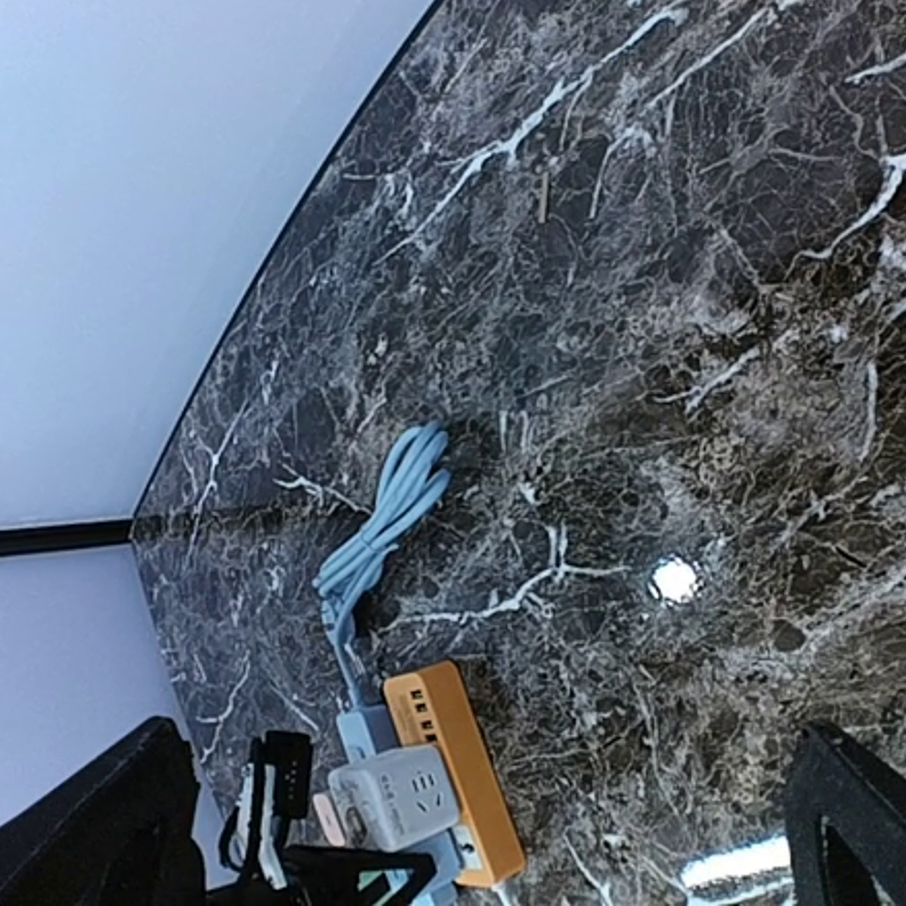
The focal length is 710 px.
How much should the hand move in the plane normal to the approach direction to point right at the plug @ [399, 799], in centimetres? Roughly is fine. left 6 cm; down 28 cm
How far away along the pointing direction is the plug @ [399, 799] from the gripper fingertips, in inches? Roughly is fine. approximately 7 in
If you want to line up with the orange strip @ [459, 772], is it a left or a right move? left
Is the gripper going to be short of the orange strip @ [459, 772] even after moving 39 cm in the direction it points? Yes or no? no
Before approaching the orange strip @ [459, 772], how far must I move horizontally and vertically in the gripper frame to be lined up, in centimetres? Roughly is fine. left 2 cm; down 30 cm
